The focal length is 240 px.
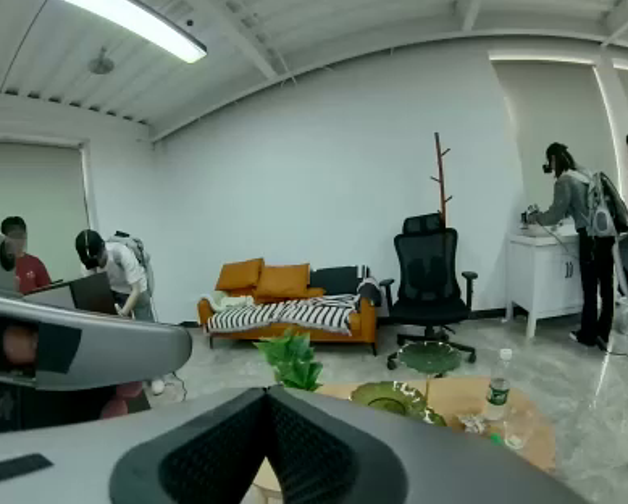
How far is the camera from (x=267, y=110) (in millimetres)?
2518

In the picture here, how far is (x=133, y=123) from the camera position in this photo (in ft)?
8.252

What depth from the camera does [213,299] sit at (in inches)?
96.14

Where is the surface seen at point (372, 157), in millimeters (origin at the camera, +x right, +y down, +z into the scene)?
(573, -907, 2329)

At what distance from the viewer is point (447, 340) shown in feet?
6.355

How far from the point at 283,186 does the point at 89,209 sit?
7.431ft

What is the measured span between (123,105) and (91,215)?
4.542ft

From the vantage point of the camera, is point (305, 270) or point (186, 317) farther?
point (186, 317)

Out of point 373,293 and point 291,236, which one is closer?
point 373,293

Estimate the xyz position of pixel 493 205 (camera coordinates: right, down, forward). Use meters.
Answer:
(1.661, -0.436, 2.082)

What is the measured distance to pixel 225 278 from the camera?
8.601ft

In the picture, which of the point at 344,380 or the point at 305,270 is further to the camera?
the point at 305,270

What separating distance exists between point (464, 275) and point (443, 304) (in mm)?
264

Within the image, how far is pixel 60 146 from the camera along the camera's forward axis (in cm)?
172.6

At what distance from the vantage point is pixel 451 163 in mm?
2146

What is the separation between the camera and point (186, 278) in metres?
2.977

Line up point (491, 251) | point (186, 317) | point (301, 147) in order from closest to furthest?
point (491, 251) → point (301, 147) → point (186, 317)

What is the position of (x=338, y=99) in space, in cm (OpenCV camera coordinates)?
(28.5, -154.8, 233.3)

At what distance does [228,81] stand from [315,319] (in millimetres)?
2716

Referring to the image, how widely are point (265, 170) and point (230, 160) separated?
48.6 cm

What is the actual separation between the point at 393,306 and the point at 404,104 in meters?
1.877

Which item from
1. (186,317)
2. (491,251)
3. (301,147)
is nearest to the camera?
(491,251)

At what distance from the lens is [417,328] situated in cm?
225.9
